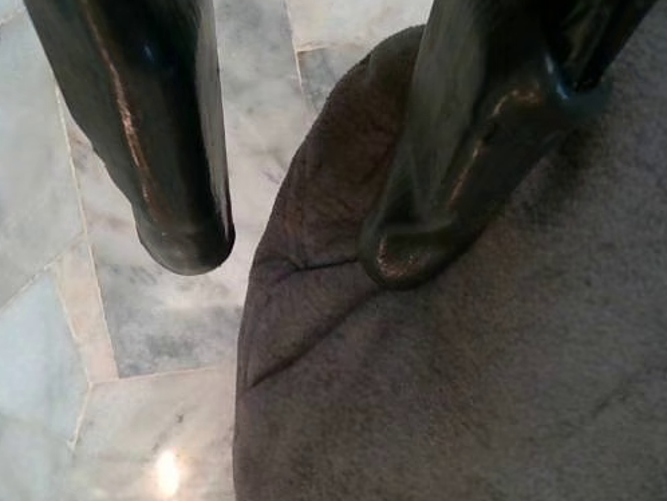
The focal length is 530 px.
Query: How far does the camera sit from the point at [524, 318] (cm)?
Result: 8.2 centimetres
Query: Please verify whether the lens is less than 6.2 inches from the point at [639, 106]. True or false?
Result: True
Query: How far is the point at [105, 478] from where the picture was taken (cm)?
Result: 72.0 centimetres
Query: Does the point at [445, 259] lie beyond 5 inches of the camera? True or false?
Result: False
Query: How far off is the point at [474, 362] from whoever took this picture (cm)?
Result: 8.6 centimetres
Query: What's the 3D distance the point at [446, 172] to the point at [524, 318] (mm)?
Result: 27 millimetres
